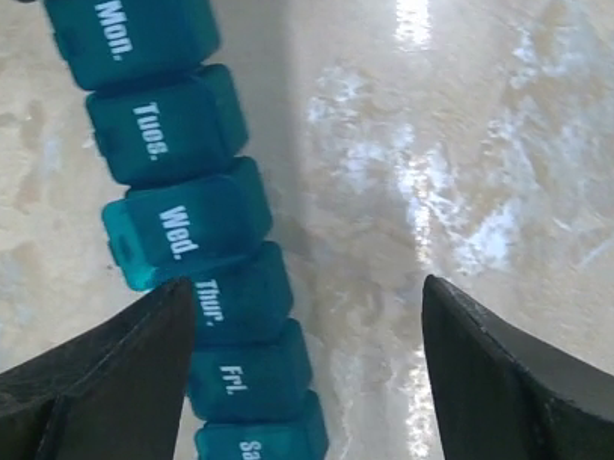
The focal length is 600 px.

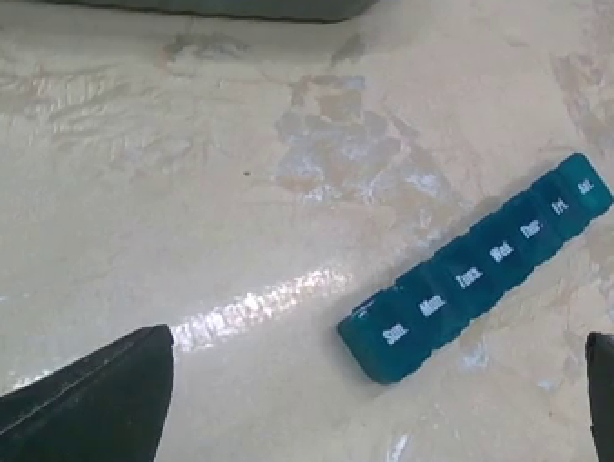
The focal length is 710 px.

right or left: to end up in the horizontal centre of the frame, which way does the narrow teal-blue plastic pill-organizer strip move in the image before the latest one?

right

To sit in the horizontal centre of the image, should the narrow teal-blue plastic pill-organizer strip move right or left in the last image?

left

